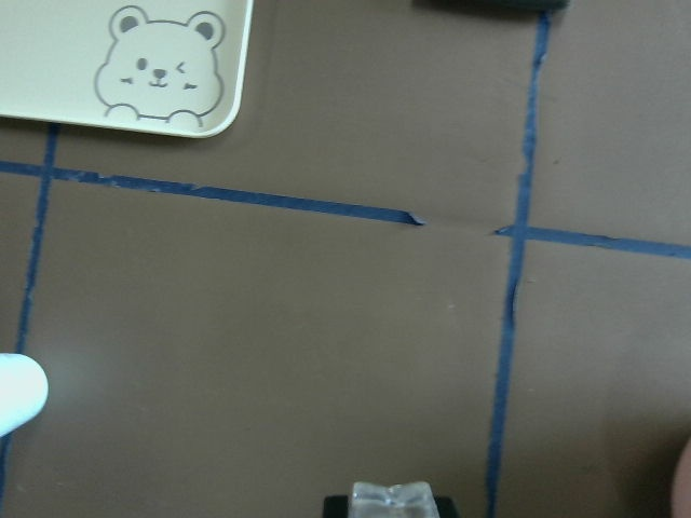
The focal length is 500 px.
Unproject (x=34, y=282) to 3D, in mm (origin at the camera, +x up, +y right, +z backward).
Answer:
(-21, -265, -421)

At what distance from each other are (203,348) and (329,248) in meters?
0.13

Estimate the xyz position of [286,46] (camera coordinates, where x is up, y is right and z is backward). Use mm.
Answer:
(174, -50, -412)

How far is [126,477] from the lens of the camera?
40.4 cm

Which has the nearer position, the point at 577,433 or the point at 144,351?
the point at 577,433

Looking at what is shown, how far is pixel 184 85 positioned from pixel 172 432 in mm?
285

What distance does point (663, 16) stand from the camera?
38.5cm

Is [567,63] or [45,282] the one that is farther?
[45,282]

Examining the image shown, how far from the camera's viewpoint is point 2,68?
43.3cm

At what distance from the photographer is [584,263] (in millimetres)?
381

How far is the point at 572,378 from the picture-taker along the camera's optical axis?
377 millimetres

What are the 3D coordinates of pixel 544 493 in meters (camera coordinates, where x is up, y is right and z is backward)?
(-0.178, 0.148, -0.374)

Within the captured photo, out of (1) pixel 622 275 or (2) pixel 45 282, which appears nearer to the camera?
(1) pixel 622 275

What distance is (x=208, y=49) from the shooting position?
1.368ft

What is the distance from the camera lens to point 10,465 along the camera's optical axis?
0.41m

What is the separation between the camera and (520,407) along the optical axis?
0.38m

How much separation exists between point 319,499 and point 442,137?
0.986 feet

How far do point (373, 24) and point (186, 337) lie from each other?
297mm

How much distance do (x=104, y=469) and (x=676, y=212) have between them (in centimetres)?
49.4

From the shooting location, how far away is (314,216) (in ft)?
1.32

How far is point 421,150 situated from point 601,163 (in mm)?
138
